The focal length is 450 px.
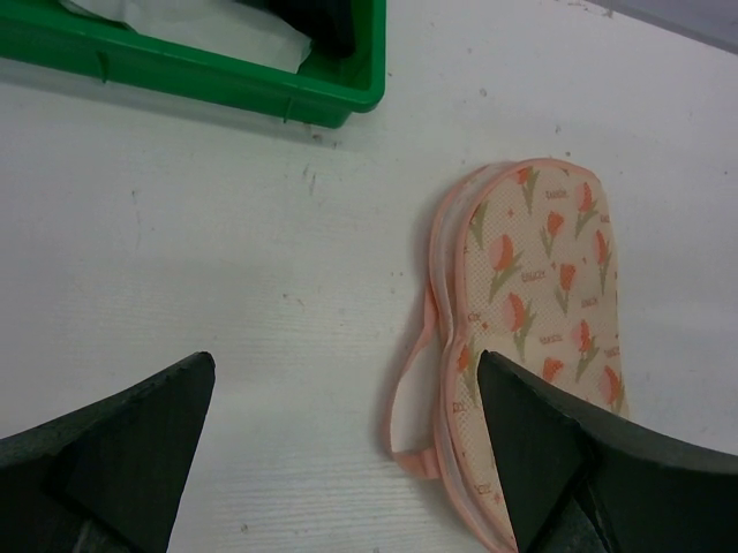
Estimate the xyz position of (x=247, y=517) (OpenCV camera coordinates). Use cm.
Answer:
(-8.3, 15.3, 28.7)

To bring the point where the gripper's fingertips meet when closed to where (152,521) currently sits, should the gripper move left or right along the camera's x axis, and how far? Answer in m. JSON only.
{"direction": "left", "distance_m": 0.044}

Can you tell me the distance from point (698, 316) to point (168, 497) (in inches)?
20.98

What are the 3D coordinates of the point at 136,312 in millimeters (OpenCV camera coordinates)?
(-156, 21, 290)

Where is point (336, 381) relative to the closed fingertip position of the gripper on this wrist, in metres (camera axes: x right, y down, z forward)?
(-0.021, 0.049, 0.177)

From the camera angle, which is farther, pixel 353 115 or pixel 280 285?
pixel 353 115

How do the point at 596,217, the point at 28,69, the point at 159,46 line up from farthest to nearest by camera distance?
the point at 596,217 > the point at 28,69 > the point at 159,46

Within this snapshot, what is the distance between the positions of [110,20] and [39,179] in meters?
0.123

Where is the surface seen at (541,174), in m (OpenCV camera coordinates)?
(0.139, -0.089, 0.377)

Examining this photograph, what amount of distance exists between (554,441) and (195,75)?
1.008 ft

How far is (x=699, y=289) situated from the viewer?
1.575ft

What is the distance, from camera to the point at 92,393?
0.272 metres

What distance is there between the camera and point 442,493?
334 mm

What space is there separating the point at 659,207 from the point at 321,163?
1.230 feet

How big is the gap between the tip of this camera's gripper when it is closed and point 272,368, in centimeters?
17.9

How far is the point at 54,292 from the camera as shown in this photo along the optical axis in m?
0.277

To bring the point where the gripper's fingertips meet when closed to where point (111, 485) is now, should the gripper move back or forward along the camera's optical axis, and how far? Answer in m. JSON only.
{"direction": "back", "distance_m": 0.062}

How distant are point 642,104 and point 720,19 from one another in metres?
0.211

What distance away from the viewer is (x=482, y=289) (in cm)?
34.3

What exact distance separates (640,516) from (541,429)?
35 millimetres

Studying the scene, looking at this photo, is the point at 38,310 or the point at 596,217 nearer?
the point at 38,310

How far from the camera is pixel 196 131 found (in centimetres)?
32.9

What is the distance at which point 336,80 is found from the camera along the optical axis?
37.3cm

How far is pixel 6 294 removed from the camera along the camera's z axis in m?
0.268

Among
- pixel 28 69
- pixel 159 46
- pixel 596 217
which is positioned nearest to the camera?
pixel 159 46

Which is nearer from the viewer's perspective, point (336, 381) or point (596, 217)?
point (336, 381)

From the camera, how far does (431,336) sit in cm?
35.5
